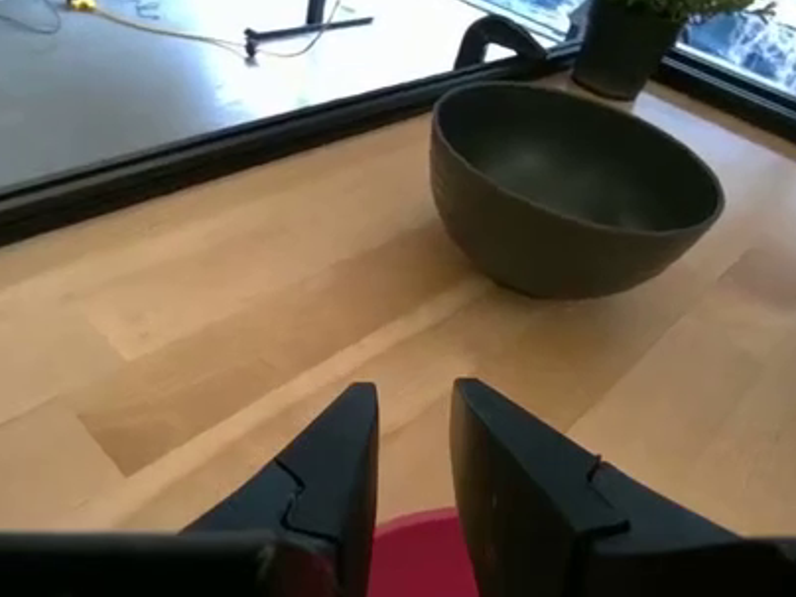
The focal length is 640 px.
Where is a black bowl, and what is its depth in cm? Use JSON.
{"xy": [574, 194], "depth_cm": 39.4}
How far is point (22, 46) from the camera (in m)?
2.27
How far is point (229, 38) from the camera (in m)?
2.66
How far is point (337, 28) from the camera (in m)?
2.97
